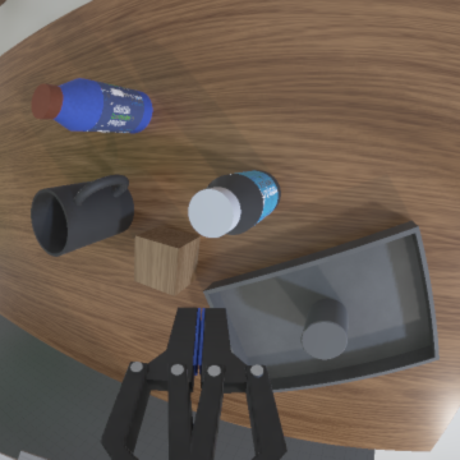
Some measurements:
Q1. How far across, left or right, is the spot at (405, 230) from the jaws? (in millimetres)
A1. 159 mm to the right, approximately.

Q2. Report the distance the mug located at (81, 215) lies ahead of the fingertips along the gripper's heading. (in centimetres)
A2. Roughly 14.0 cm ahead of the tips.

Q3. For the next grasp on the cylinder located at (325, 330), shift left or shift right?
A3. Right, that's it.

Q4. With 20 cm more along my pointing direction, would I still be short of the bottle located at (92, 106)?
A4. Nope

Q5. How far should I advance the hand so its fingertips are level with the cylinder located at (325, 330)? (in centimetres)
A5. The cylinder located at (325, 330): 6.2 cm.

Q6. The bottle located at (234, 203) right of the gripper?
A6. Yep

